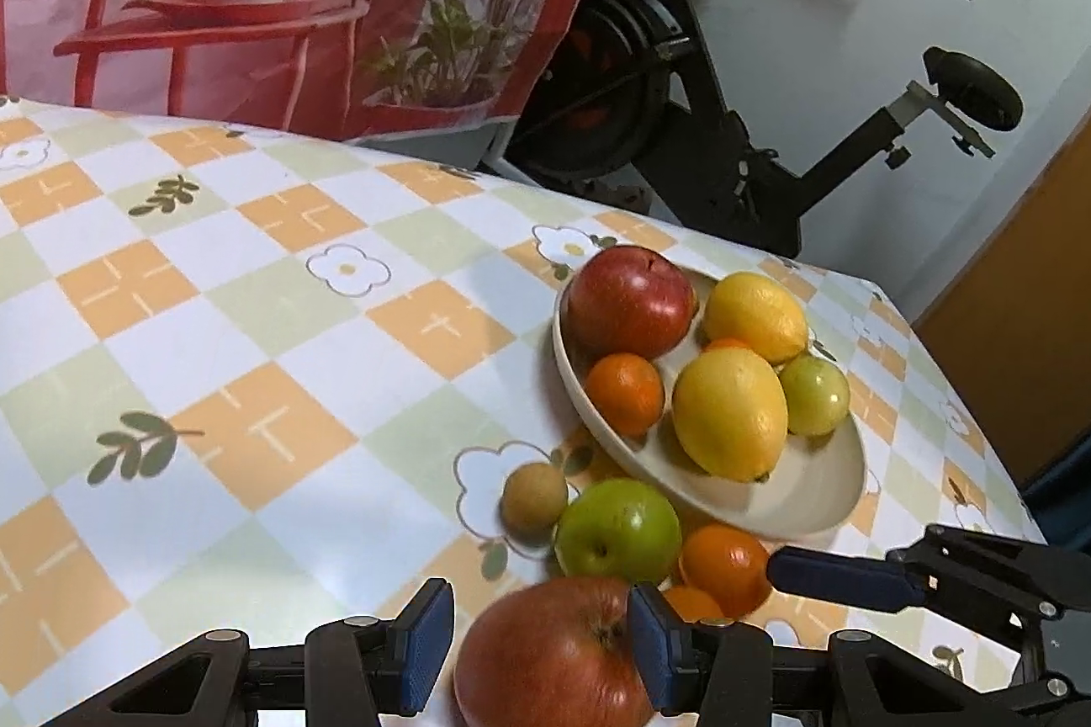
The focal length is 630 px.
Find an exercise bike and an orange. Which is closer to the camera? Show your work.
Exercise bike: pixel (599, 110), depth ~ 122.0 cm
Orange: pixel (622, 384), depth ~ 27.0 cm
Comparison: 27.0 < 122.0
Closer: orange
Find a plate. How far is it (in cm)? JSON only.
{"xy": [813, 490], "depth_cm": 31.8}
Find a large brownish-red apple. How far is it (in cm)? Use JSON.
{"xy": [632, 300], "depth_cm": 27.6}
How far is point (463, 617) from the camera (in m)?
0.21
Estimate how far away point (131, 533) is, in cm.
17.8
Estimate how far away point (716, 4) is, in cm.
117.9
